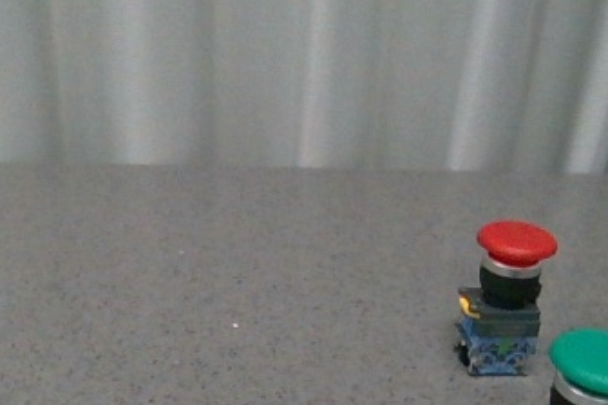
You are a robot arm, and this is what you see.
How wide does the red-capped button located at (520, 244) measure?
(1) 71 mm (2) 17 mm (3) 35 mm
(3) 35 mm
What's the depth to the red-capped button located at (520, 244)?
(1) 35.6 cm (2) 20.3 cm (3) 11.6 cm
(1) 35.6 cm
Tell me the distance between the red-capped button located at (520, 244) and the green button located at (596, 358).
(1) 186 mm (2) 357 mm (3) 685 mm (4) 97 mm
(4) 97 mm
